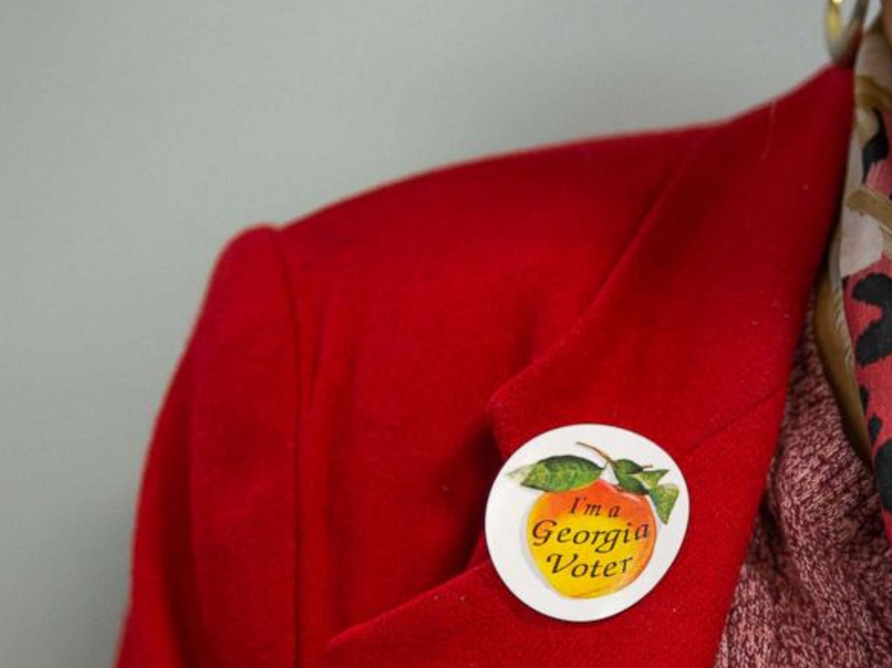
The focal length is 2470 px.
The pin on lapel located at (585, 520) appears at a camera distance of 60 cm.
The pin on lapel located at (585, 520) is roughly 5 cm across.
